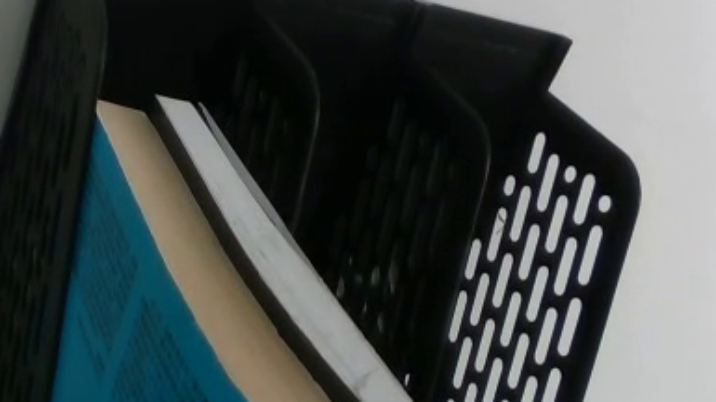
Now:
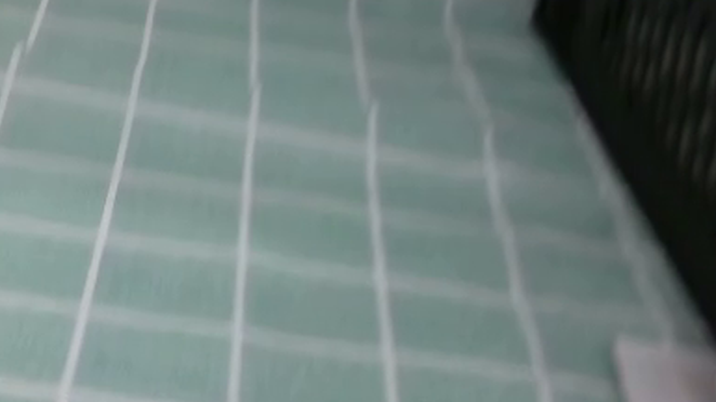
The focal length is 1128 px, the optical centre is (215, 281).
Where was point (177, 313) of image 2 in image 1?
out of view
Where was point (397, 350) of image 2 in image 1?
out of view
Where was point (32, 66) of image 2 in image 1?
out of view
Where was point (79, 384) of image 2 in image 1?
out of view
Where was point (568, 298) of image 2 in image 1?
out of view
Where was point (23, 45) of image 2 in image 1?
out of view
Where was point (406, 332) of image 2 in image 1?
out of view
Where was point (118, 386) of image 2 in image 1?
out of view
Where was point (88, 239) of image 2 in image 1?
out of view
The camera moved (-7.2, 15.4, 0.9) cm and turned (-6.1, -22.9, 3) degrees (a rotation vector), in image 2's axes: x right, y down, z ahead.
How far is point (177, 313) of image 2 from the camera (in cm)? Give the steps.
Same point in image 1: out of view, so can't triangulate
Depth by eye: about 35.8 cm
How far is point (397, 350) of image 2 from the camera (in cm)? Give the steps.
Same point in image 1: out of view, so can't triangulate
Depth by eye: about 35.9 cm
